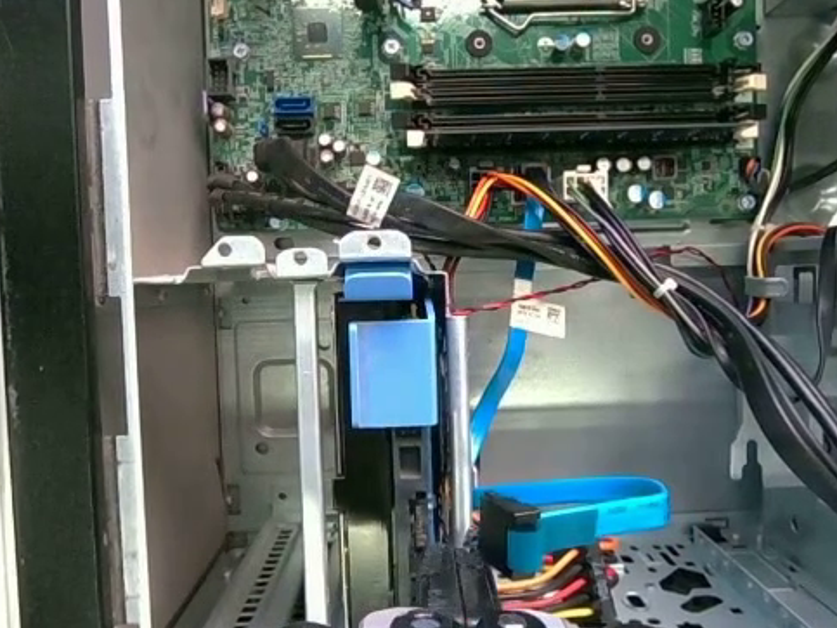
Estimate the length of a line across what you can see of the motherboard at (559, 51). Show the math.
True size: about 24.2 cm
Opposite edges: (207, 51), (756, 51)
Size in the image = 756 - 207 = 549 px
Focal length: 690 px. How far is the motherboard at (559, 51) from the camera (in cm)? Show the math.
Distance from the camera = focal length * true size / size in the image = 690 * 24.2 / 549 = 30.4 cm
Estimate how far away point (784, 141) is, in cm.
30.4
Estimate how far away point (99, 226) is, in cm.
15.3
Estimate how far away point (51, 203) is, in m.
0.147
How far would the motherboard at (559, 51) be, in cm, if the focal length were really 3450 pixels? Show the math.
Distance from the camera = focal length * true size / size in the image = 3450 * 24.2 / 549 = 152.1 cm
